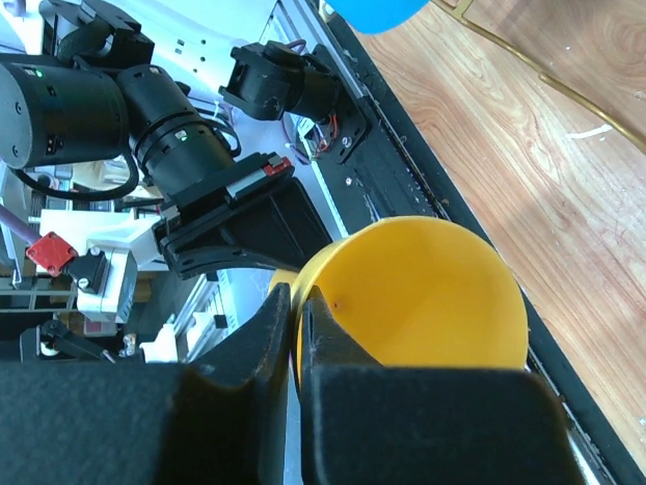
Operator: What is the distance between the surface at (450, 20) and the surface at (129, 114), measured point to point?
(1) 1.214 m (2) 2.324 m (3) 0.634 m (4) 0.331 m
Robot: 4
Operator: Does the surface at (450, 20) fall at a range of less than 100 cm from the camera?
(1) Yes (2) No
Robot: 1
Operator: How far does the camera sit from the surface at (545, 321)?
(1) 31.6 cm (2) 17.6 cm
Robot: 1
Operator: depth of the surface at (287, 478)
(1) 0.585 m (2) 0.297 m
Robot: 1
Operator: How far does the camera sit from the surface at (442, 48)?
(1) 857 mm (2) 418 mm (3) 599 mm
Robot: 2
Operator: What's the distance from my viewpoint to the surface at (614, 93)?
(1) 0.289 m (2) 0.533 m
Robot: 1
